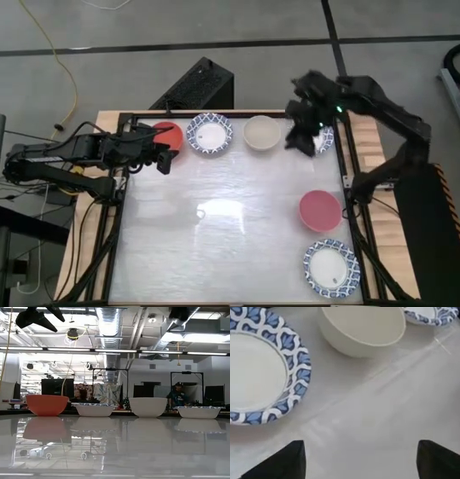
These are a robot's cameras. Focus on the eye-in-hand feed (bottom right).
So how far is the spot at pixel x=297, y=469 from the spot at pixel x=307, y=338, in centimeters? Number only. 42.4
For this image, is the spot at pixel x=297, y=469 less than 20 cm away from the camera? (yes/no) yes
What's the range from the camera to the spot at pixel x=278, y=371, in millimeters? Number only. 417
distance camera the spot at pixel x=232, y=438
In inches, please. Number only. 14.1
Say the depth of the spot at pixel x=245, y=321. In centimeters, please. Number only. 40.9
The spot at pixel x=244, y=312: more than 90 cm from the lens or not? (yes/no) no
